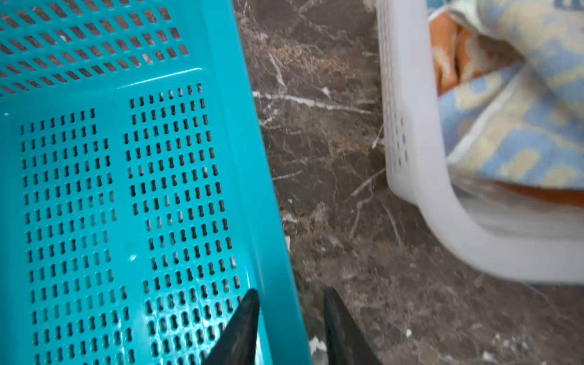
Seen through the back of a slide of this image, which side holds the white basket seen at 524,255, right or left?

left

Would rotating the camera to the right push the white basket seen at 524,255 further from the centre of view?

no

